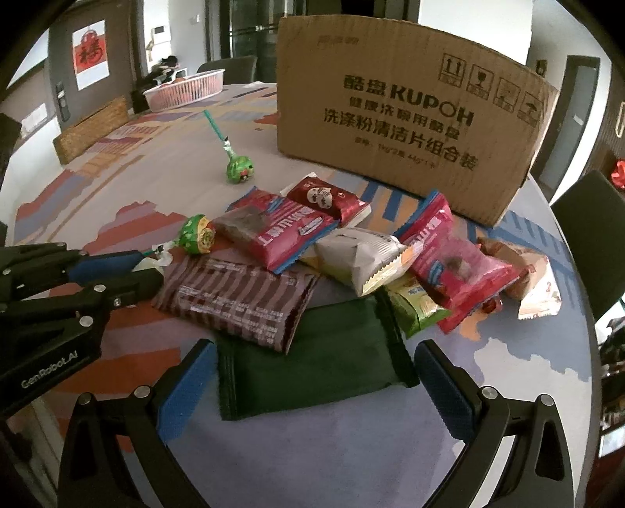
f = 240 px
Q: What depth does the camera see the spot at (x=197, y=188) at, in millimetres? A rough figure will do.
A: That's 198 millimetres.
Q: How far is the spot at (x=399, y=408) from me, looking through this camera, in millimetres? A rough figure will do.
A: Around 97 millimetres.
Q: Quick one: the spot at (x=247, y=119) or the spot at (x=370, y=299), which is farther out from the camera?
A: The spot at (x=247, y=119) is further.
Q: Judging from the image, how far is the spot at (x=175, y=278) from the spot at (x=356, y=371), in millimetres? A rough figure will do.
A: I get 114 millimetres.
